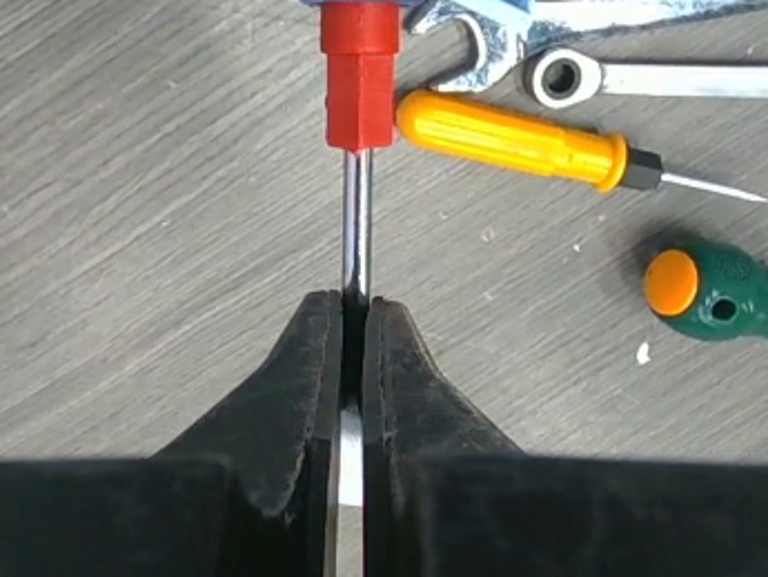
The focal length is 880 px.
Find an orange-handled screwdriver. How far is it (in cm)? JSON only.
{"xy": [435, 119], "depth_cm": 25.3}
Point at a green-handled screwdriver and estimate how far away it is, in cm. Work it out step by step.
Location: (706, 286)
Endpoints: (741, 335), (746, 255)
Apparent span = √((746 - 741)² + (335 - 255)²) = 80 px
Physical span ≈ 2.7 cm
Depth = focal length · physical span / apparent span = 880 · 2.7 / 80 = 29.7 cm
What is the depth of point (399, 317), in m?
0.129
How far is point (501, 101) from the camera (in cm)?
27.3
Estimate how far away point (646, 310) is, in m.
0.318
